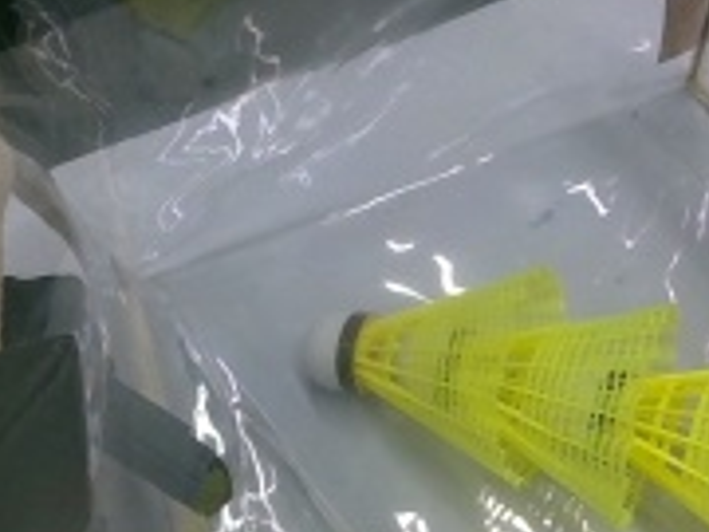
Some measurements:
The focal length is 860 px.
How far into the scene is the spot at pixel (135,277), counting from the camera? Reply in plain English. Seen from the camera, the spot at pixel (135,277) lies at a depth of 0.326 m.
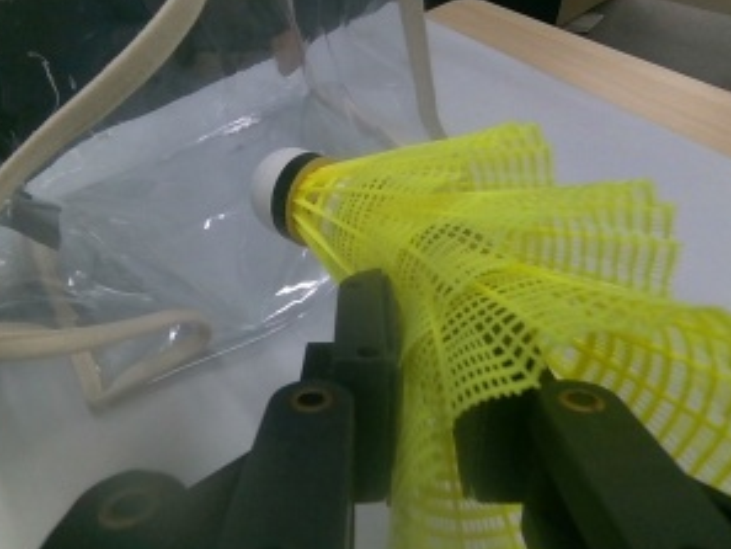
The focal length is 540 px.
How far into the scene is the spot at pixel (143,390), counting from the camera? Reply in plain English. Seen from the camera, the spot at pixel (143,390) lies at a depth of 0.277 m.
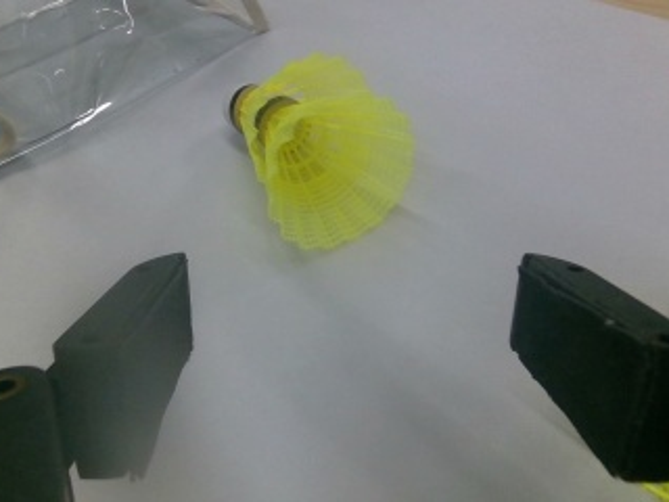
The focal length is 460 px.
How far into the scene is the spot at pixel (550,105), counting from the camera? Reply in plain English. Seen from the camera, the spot at pixel (550,105) lies at a depth of 0.239 m.
